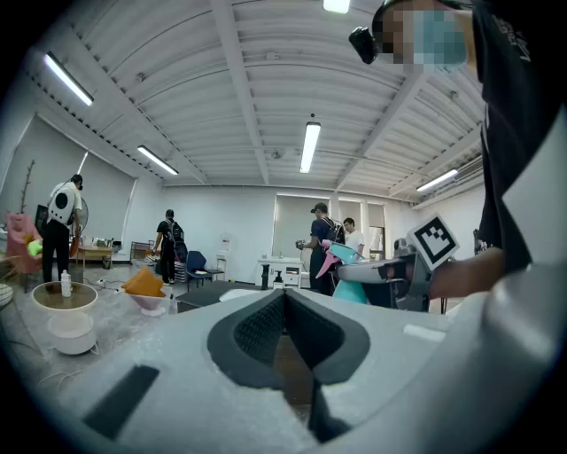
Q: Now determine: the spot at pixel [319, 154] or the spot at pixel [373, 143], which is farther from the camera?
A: the spot at pixel [319, 154]
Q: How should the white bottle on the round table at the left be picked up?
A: Grip it gently around its body and keep it upright so that nothing spills.
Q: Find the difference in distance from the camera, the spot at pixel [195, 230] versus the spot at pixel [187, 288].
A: approximately 1.2 m
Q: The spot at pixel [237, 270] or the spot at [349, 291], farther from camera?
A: the spot at pixel [237, 270]
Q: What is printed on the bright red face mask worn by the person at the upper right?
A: The mask on that person is not red but light blue, and no print can be made out on it.
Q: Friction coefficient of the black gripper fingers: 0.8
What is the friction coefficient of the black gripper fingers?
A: The black gripper fingers have a friction coefficient of 0.8.
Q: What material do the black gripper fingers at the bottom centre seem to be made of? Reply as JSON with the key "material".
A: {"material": "rubber or soft plastic"}
